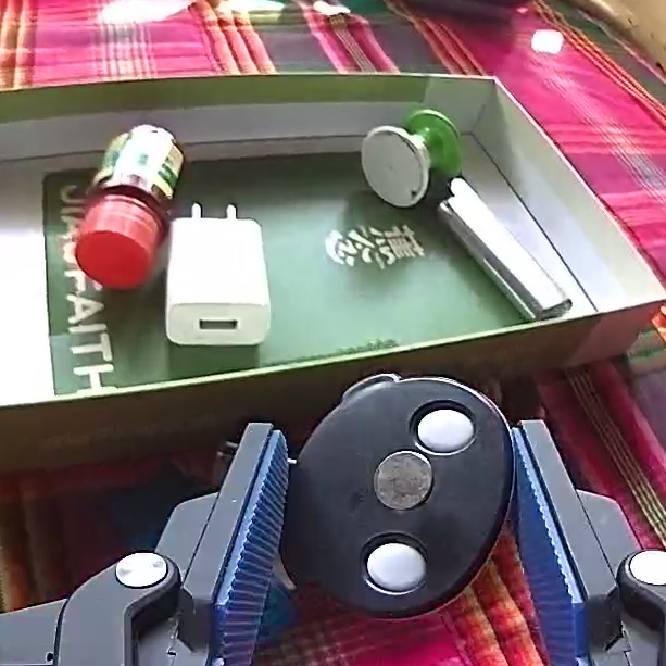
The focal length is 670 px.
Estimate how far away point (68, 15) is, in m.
0.342
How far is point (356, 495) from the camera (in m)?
0.109
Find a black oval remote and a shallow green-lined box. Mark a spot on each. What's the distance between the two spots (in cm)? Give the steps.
Black oval remote: pixel (401, 482), depth ≈ 10.9 cm
Shallow green-lined box: pixel (63, 371), depth ≈ 18.9 cm
Difference in the image plane ≈ 10.4 cm
Depth difference = 18.9 − 10.9 = 8.0 cm
Total distance = √(difference in the image plane² + depth difference²) = √(10.4² + 8.0²) = 13.1 cm
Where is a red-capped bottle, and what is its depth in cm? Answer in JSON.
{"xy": [123, 228], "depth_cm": 19.9}
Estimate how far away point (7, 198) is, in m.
0.231
